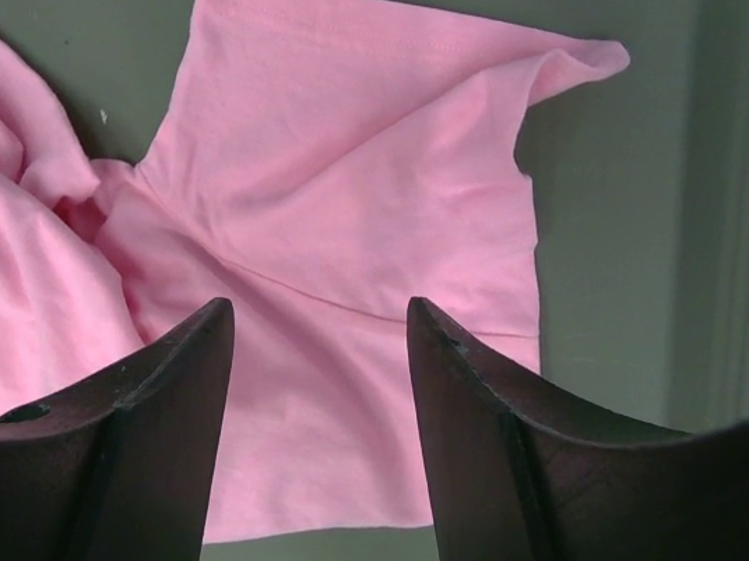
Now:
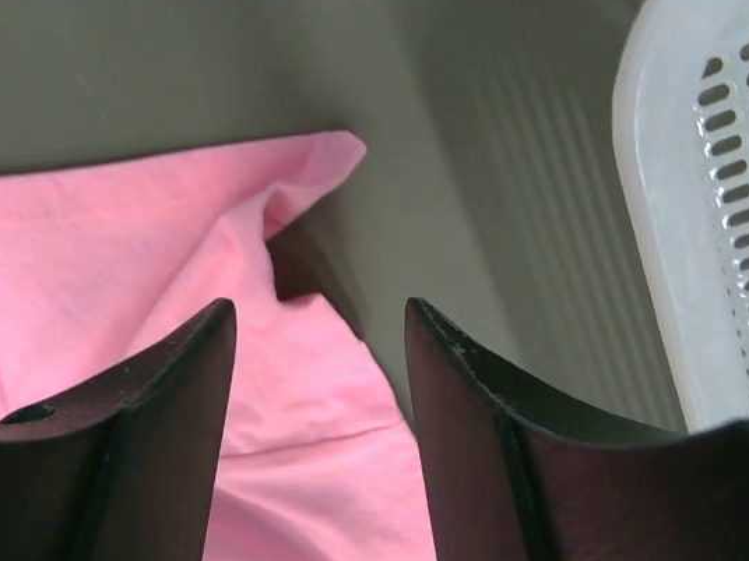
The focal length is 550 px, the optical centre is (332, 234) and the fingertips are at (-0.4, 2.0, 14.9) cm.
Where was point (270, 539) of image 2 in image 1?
[359, 404]
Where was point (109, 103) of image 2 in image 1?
out of view
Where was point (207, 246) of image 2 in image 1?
[437, 104]
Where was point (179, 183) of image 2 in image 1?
[440, 40]
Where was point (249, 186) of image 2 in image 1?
[500, 65]
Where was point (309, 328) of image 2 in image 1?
[498, 211]
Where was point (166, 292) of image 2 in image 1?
[380, 134]
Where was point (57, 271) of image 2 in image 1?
[291, 81]
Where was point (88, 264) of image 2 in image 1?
[322, 84]
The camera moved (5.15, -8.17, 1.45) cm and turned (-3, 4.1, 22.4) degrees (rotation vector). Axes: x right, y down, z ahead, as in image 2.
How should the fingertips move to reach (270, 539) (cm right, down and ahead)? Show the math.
In image 1: (359, 404)
Lens distortion: small
Corrected for the turn = (359, 404) rotated by (3, -4.1, -22.4) degrees = (377, 358)
Shift in y = 358 - 539 = -181 px
Pixels from centre = 358 - 234 = 124 px
Depth = (focal length * move down - pixels from centre * move ahead) / shift = (550 * (-8.17) - 124 * 1.45) / (-181) = (-4493.5 - 179.8) / (-181) = -4673.3 / (-181) = 25.8 cm
Right of the camera ≈ -2.9 cm
Down from the camera ≈ 14.5 cm
Offset = (right, down, depth) - fingertips = (-2.9, 14.5, 25.8) - (-0.4, 2.0, 14.9) = (-2.5, 12.5, 10.9) cm
Is that point where the fingertips would close? no
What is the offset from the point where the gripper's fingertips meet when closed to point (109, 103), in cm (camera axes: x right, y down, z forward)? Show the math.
In image 1: out of view, so can't triangulate
Depth ≈ 20.5 cm
Right of the camera = (x - centre x) * depth / focal length = (109 - 332) * 20.5 / 550 = -8.3 cm
Down from the camera = (y - centre y) * depth / focal length = (103 - 234) * 20.5 / 550 = -4.9 cm
Offset = (right, down, depth) - fingertips = (-8.3, -4.9, 20.5) - (-0.4, 2.0, 14.9) = (-7.9, -6.9, 5.6) cm
Is that point where the fingertips would close? no
